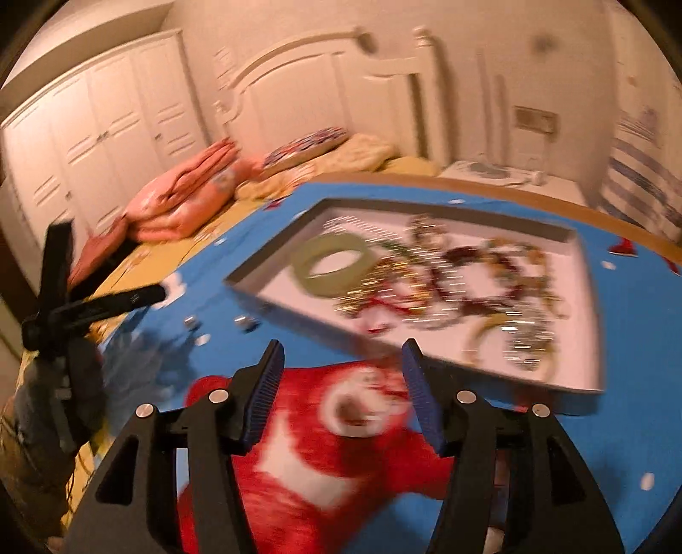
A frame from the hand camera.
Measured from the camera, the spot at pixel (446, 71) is 68.5 cm away.
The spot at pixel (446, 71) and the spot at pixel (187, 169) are 111.6 cm apart.
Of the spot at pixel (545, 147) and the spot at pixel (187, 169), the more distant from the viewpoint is the spot at pixel (187, 169).
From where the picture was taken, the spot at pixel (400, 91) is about 80.9 cm away.
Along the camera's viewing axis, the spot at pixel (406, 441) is 12.2 cm out.
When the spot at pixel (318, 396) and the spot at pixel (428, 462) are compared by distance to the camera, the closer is the spot at pixel (428, 462).
